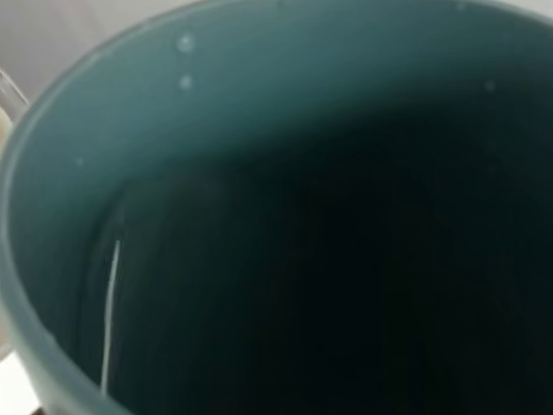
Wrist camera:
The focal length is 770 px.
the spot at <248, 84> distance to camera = 4 in
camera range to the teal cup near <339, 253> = 5 in
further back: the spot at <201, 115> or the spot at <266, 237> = the spot at <266, 237>
